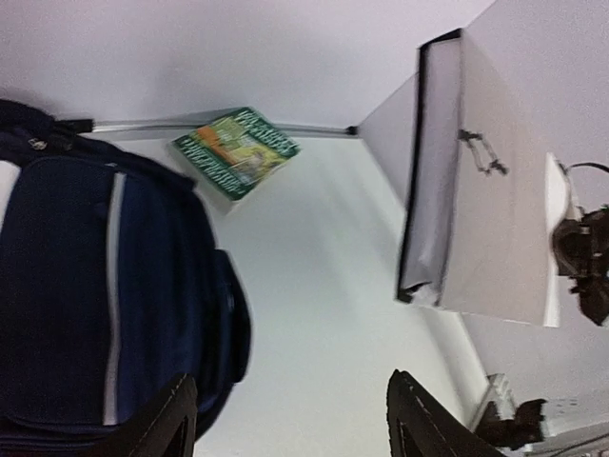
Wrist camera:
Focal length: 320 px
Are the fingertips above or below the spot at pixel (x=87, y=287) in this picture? below
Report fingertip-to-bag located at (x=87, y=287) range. 21 centimetres
